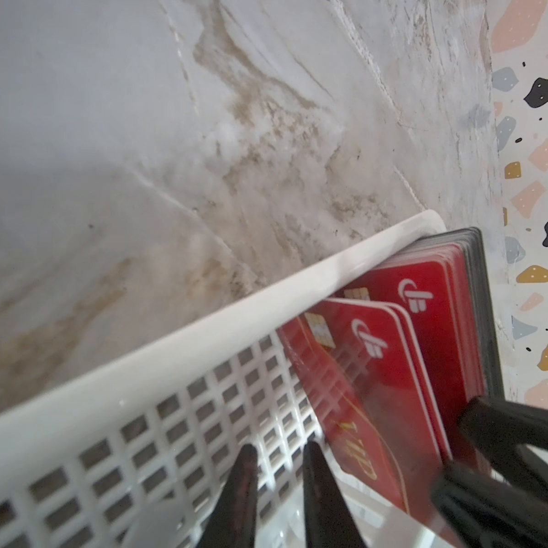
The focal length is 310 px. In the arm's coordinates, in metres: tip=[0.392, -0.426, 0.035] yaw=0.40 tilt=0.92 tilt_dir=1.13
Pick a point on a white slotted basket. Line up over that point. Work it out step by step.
White slotted basket: at (128, 442)
Going straight down, the gripper lands at: (254, 446)
Error right in the image ≈ -0.040 m
Error up in the image ≈ 0.013 m
Image right, in the arm's axes = (cos(yaw), sin(yaw)) = (cos(0.40), sin(0.40)) = (0.921, 0.389)
Image up, in the arm's axes = (-sin(yaw), cos(yaw)) = (-0.389, 0.921)
Move = error right × image right + error up × image up = -0.040 × (0.921, 0.389) + 0.013 × (-0.389, 0.921) = (-0.042, -0.004) m
Target = tip + move = (0.392, -0.426) + (-0.042, -0.004) = (0.350, -0.430) m
Distance to move = √((-0.042)² + (-0.004)²) = 0.042 m
Lined up before moving (within 0.02 m)? 0.042 ≥ 0.02, so no
